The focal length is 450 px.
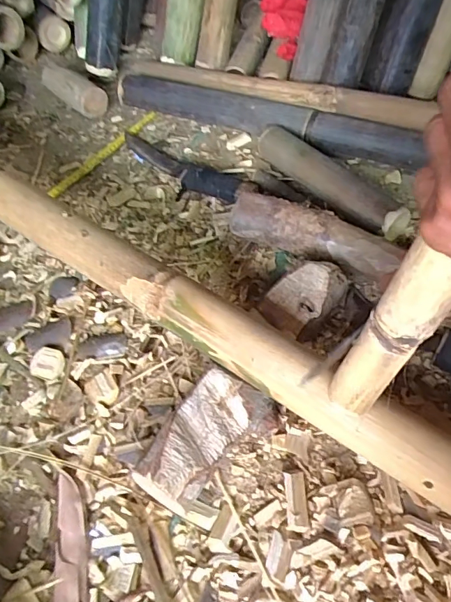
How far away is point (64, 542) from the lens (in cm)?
44.0

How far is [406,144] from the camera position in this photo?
670mm

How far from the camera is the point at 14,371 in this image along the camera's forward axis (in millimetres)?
563

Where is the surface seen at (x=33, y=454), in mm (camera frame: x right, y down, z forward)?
(-213, 170, 499)

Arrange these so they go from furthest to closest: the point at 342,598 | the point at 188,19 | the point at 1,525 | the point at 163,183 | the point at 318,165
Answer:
the point at 188,19, the point at 163,183, the point at 318,165, the point at 1,525, the point at 342,598

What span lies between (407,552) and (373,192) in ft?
1.413

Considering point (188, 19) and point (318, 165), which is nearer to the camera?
point (318, 165)

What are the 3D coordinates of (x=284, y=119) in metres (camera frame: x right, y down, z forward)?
(0.095, -0.293, 0.728)

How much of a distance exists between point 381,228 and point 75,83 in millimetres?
606

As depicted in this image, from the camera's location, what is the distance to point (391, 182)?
70.2cm

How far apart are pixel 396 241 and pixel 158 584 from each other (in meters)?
0.512

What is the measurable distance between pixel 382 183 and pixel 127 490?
57.0 cm

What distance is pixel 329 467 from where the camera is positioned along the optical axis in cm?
47.4

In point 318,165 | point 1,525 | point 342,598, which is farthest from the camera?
point 318,165

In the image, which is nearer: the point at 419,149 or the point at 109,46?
the point at 419,149

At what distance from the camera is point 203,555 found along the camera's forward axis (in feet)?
1.417

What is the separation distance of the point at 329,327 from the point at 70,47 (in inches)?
33.48

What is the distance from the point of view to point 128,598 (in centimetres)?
41.4

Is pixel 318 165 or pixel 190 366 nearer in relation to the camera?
pixel 190 366

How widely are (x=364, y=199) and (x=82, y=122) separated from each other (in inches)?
21.69

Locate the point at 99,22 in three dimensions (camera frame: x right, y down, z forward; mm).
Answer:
(-233, -514, 831)

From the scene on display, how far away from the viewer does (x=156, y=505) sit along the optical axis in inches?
18.14

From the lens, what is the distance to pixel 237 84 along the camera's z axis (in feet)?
2.564
